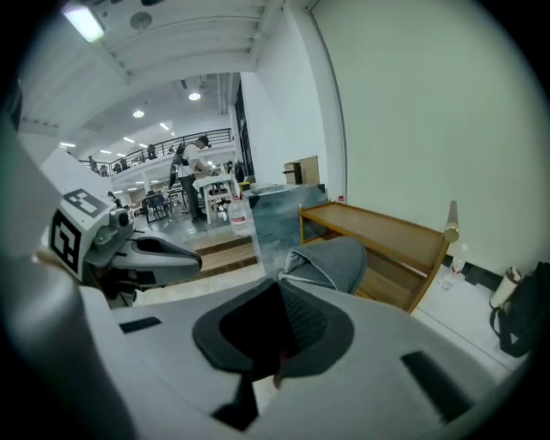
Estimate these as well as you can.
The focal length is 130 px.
how far is point (315, 198) from point (213, 241) in real life Answer: about 1.43 m
how far is point (229, 101) from point (385, 285) in real life Answer: about 7.60 m
how far is point (164, 211) from point (213, 187) in real life Answer: about 2.99 m
What's the range from the camera to point (385, 285)? Answer: about 0.40 m
